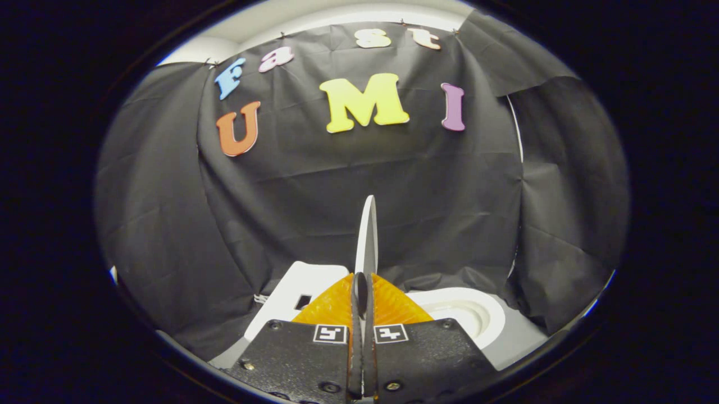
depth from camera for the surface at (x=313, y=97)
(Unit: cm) 70.5
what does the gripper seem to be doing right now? it looks like it's holding or moving a thin, pale upright piece between its fingers.
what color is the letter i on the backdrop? the letter i is purple.
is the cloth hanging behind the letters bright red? no, the cloth behind the letters is black.
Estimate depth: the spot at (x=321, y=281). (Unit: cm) 44.0
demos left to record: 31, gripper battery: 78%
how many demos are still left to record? there are 31 demos left to record.
